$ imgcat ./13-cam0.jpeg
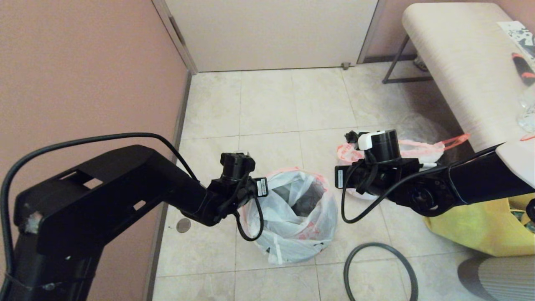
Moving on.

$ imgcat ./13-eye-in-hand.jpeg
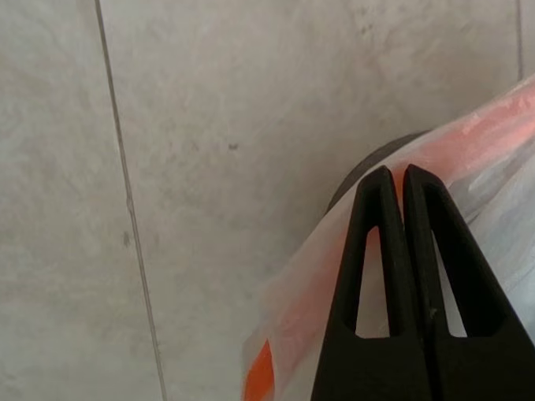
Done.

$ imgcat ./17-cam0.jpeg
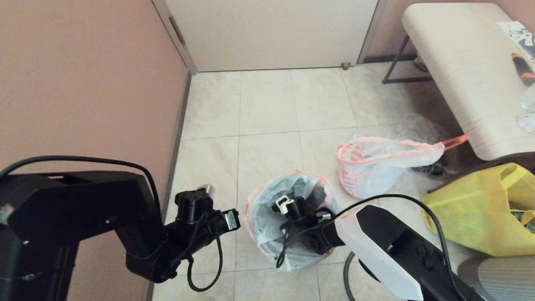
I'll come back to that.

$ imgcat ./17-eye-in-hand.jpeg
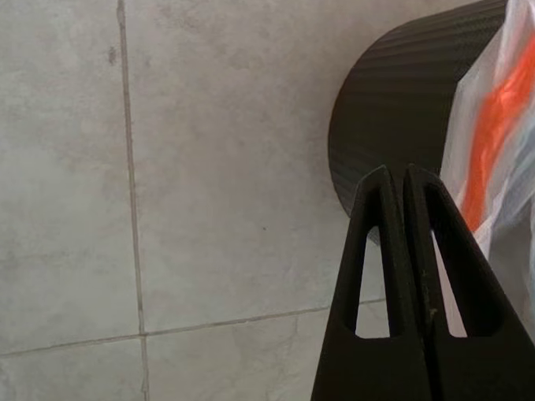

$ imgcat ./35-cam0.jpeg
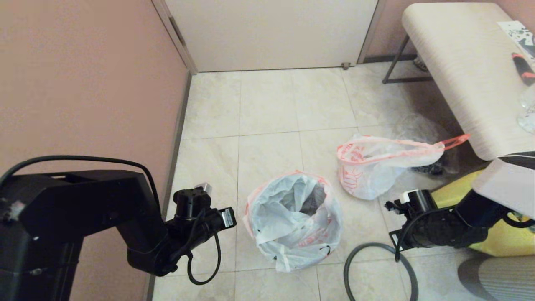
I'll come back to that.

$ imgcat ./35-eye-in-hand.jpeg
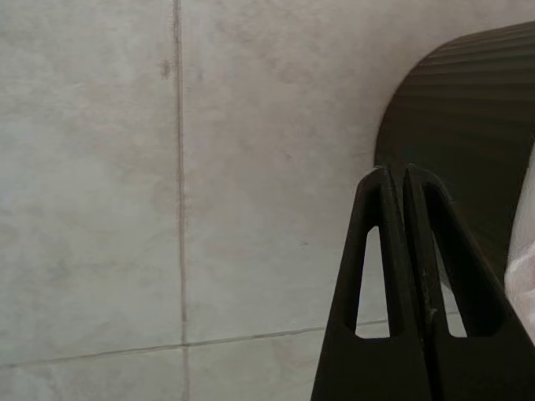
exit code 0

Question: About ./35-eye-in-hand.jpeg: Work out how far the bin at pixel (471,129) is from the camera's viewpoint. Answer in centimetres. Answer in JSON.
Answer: {"estimate_cm": 25.7}

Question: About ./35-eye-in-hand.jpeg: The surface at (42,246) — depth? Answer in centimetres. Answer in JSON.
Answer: {"estimate_cm": 35.2}

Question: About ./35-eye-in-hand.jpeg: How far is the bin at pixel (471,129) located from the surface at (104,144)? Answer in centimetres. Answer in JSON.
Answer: {"estimate_cm": 22.6}

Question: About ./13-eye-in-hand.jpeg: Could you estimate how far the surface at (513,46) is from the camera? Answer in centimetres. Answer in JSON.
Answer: {"estimate_cm": 37.6}

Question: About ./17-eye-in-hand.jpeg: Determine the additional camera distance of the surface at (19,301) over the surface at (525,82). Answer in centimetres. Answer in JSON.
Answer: {"estimate_cm": 23.7}

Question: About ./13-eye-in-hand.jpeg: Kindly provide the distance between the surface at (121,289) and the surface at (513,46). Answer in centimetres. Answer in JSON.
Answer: {"estimate_cm": 35.1}

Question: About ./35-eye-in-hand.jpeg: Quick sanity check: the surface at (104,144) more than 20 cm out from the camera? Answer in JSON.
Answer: {"estimate": true}

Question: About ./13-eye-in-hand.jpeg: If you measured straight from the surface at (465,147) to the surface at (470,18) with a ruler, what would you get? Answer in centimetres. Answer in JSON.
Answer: {"estimate_cm": 29.5}

